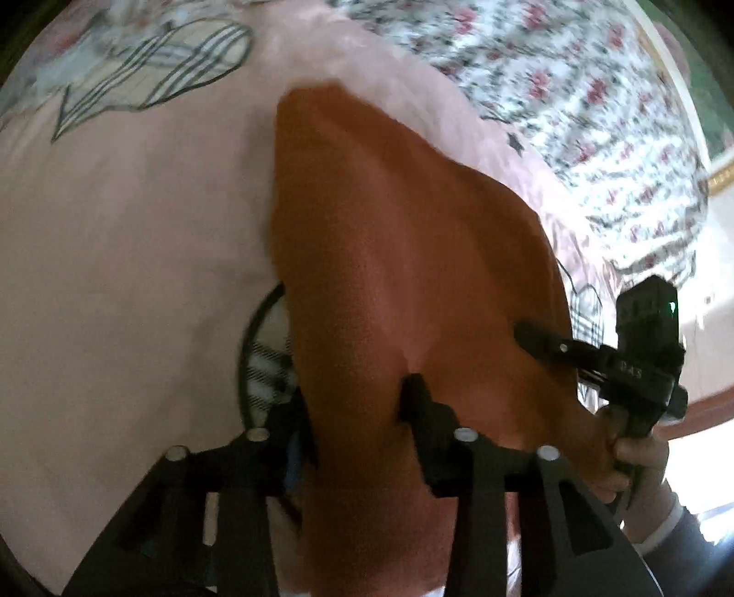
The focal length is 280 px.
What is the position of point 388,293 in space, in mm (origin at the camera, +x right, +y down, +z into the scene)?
(12, -7, 127)

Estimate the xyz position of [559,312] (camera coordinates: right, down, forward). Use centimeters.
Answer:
(15.7, 0.3, 18.5)

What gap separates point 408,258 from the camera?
149 millimetres

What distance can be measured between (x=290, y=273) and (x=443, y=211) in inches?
4.46

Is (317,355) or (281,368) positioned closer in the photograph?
(317,355)

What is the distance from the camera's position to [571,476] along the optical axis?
50mm

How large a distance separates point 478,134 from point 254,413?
353 millimetres

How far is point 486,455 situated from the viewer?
0.209 ft

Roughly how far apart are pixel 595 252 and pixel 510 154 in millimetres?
331

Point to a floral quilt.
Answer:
[574,92]

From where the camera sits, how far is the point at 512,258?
18.7cm

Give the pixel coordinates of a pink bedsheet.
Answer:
(115, 253)

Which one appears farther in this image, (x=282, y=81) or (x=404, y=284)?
(x=282, y=81)

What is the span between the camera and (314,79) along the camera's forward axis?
17.8 cm

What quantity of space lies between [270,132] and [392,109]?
12.1cm

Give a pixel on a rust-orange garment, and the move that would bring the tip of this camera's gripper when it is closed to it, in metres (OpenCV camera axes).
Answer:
[390, 257], offset (0.014, -0.059, 0.004)

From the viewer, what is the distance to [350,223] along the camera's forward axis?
4.68 inches

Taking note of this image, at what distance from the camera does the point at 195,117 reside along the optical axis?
133mm

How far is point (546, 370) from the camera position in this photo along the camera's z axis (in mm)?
164

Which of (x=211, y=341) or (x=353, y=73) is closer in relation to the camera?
(x=211, y=341)
